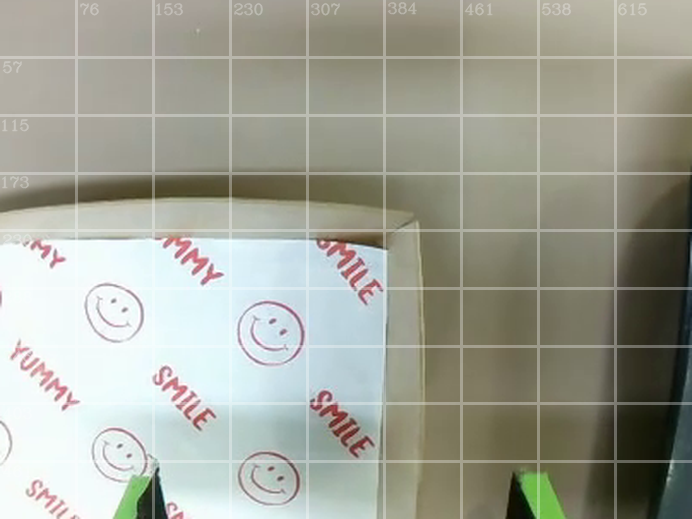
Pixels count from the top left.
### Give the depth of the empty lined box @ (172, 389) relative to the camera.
About 167 mm.

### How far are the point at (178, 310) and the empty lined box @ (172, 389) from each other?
Straight line: 23 mm.

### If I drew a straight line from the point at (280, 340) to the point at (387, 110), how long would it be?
Approximately 65 mm.

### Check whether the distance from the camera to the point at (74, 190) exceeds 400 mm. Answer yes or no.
no

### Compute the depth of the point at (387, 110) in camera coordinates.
That's 153 mm.

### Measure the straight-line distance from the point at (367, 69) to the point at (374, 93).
Close to 6 mm.

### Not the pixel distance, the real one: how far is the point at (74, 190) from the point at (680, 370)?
Close to 163 mm.

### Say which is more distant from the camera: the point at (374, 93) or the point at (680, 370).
The point at (374, 93), by depth.

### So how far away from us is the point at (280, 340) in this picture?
Approximately 162 mm.

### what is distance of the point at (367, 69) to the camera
It's roughly 152 mm from the lens.

